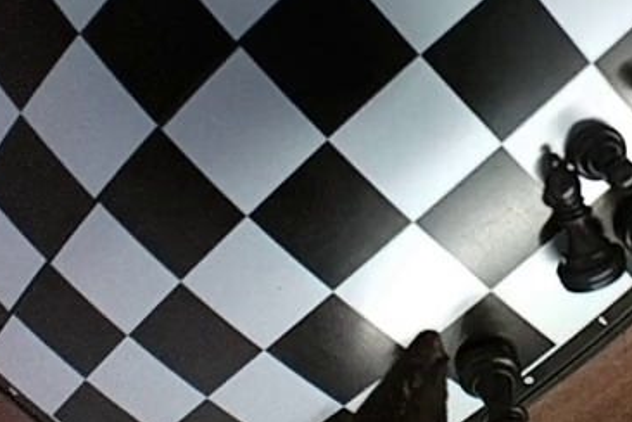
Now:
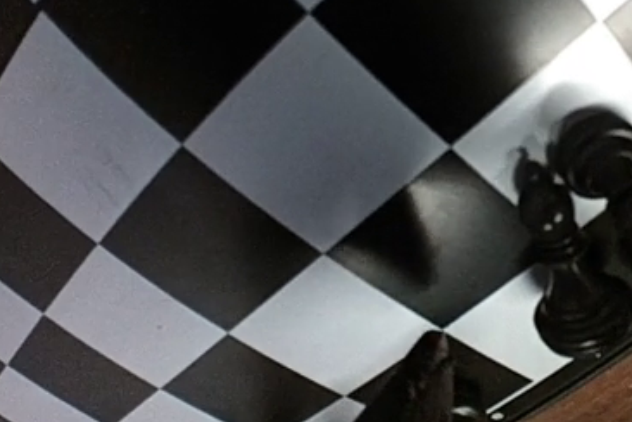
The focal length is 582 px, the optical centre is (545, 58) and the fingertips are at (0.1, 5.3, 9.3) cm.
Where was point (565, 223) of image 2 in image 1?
[575, 195]
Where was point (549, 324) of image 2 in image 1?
[568, 269]
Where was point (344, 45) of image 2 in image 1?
[440, 75]
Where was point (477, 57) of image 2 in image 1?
[516, 86]
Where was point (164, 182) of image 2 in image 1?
[310, 167]
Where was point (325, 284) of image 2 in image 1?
[414, 248]
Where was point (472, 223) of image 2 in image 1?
[514, 201]
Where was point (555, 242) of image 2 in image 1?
[569, 207]
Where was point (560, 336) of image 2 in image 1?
[575, 275]
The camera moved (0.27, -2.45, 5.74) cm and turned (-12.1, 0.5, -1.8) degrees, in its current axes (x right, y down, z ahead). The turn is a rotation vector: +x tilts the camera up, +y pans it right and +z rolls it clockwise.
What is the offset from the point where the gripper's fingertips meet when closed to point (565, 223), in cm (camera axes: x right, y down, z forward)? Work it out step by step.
Match in image 1: (575, 195)
Lens distortion: small
With the camera's turn undone = (575, 195) rotated by (12.1, -0.5, 1.8) degrees = (567, 70)
Parallax in y = 70 - 223 = -153 px
Pixels from centre = 70 - 58 = 12 px
Depth = (focal length * move down - pixels from centre * move ahead) / parallax = (582 * (-2.45) - 12 * 5.74) / (-153) = (-1425.9 - 68.88) / (-153) = -1494.78 / (-153) = 9.8 cm
Right of the camera = (x - centre x) * depth / focal length = (565 - 545) * 9.8 / 582 = 0.3 cm
Down from the camera = (y - centre y) * depth / focal length = (223 - 58) * 9.8 / 582 = 2.8 cm
From the fingertips = (right, down, depth) - fingertips = (0.3, 2.8, 9.8) - (0.1, 5.3, 9.3) = (0.2, -2.5, 0.5) cm
Would closing now pinch that exact spot? no
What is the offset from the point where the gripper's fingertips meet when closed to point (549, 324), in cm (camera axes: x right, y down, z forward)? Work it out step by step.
Match in image 1: (568, 269)
Lens distortion: significant, but it mostly cancels in the depth
With the camera's turn undone = (568, 269) rotated by (12.1, -0.5, 1.8) degrees = (557, 138)
Parallax in y = 138 - 324 = -186 px
Pixels from centre = 138 - 58 = 80 px
Depth = (focal length * move down - pixels from centre * move ahead) / parallax = (582 * (-2.45) - 80 * 5.74) / (-186) = (-1425.9 - 459.2) / (-186) = -1885.1 / (-186) = 10.1 cm
Right of the camera ≈ 0.1 cm
Down from the camera ≈ 5.0 cm
From the fingertips = (right, down, depth) - fingertips = (0.1, 5.0, 10.1) - (0.1, 5.3, 9.3) = (0.0, -0.3, 0.8) cm
Would closing now pinch that exact spot? maybe
